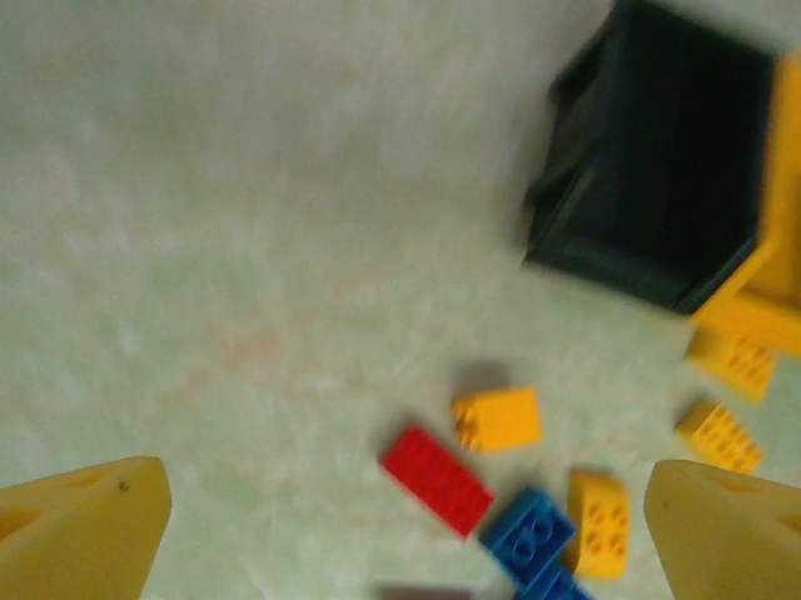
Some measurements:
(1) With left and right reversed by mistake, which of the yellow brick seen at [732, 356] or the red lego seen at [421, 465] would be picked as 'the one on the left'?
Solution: the yellow brick
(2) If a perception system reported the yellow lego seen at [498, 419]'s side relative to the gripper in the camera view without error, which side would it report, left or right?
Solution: right
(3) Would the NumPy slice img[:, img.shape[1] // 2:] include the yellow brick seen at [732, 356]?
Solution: yes
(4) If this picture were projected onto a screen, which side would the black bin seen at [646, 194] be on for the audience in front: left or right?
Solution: right
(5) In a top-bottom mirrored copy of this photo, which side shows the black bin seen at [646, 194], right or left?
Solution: right
